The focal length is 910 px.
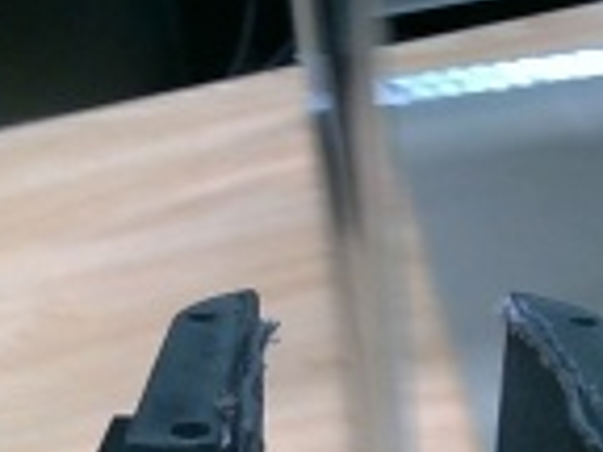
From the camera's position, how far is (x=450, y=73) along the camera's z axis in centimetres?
44.8

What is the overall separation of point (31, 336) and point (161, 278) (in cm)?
4.9

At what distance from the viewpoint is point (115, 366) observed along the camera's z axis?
0.28 meters

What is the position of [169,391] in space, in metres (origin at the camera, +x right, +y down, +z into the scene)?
(-0.012, 0.015, 0.084)

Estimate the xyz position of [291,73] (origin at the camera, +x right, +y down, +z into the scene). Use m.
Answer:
(-0.005, -0.077, 0.472)

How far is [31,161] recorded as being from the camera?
419 mm

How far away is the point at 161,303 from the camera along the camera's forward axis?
0.31 m

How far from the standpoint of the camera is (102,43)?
1655 millimetres

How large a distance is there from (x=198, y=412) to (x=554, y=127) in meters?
0.33

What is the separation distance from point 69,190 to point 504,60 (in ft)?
0.71

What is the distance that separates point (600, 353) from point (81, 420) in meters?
0.20

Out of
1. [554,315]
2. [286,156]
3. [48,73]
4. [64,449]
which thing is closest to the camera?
[554,315]

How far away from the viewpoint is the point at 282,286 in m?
0.31

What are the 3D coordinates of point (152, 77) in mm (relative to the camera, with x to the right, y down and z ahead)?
(-268, -264, 1674)

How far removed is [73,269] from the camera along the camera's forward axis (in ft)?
1.09

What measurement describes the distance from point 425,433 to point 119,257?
0.480 ft

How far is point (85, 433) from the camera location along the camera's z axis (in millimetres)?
257

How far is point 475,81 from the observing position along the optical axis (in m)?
0.43

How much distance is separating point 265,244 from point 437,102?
13.1 cm

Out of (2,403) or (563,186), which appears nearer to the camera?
(2,403)

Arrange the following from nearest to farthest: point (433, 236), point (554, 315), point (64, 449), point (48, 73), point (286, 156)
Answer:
point (554, 315)
point (64, 449)
point (433, 236)
point (286, 156)
point (48, 73)

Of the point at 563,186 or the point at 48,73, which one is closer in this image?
the point at 563,186

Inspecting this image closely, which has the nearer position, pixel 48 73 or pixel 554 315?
pixel 554 315
